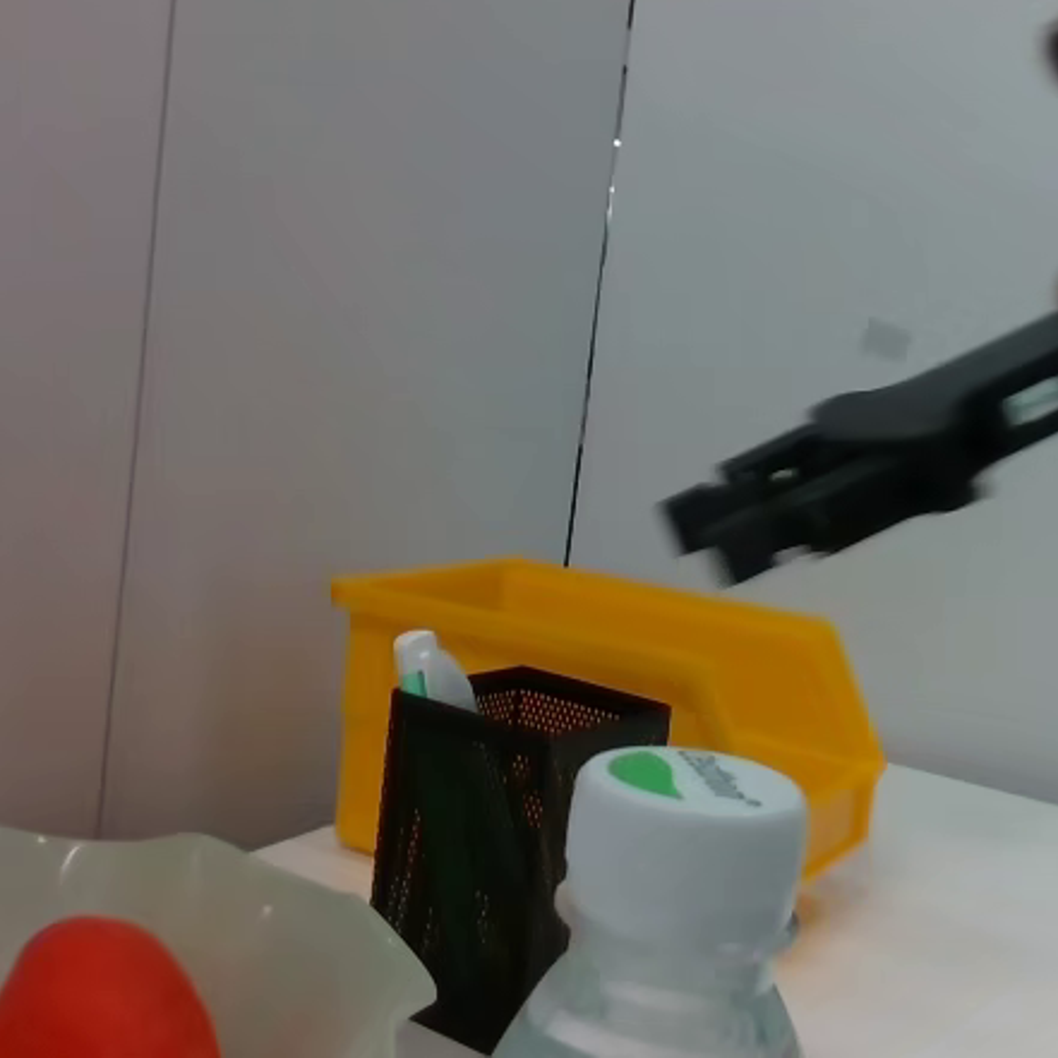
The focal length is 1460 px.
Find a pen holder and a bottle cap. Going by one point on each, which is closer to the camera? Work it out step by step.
Pen holder: pixel (478, 783), depth ≈ 47.6 cm
Bottle cap: pixel (684, 840), depth ≈ 18.4 cm
Depths: 18.4 < 47.6
Closer to the camera: bottle cap
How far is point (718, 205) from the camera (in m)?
0.934
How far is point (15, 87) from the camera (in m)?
0.532
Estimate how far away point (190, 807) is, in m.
0.661
